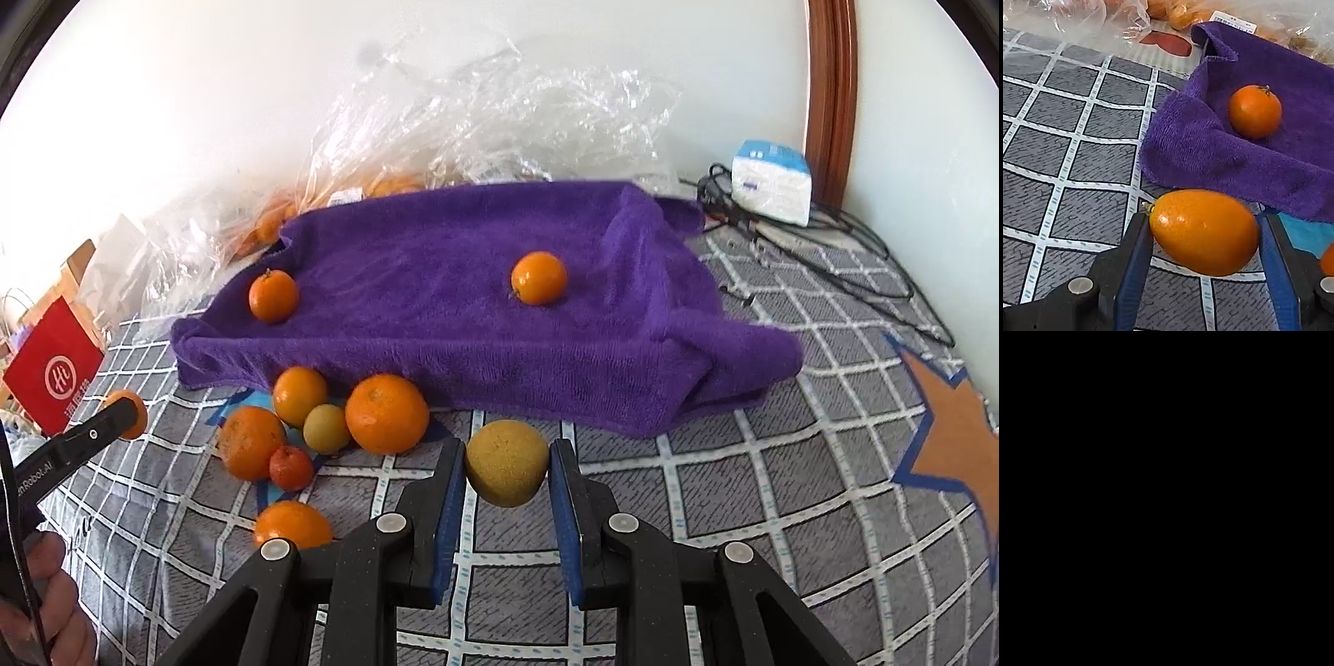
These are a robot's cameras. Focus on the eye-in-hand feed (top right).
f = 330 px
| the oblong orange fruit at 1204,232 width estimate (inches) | 1.5 |
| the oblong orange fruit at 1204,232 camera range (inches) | 4.1 |
